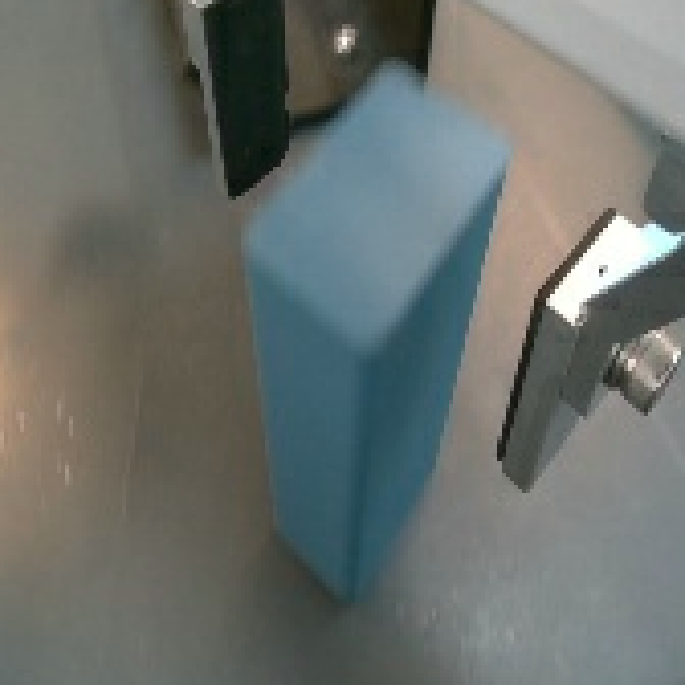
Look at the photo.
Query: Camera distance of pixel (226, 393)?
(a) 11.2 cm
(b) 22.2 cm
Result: b
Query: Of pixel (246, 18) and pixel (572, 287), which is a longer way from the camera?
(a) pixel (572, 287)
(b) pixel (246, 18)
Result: b
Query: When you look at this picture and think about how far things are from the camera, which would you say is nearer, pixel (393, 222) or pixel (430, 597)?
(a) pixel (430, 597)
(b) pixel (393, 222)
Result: b
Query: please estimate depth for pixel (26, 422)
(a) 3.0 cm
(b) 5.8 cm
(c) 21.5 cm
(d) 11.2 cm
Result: c
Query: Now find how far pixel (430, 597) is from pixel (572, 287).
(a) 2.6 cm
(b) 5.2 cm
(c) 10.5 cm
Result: c
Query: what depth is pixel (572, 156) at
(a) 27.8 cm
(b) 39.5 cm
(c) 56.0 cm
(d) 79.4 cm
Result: a
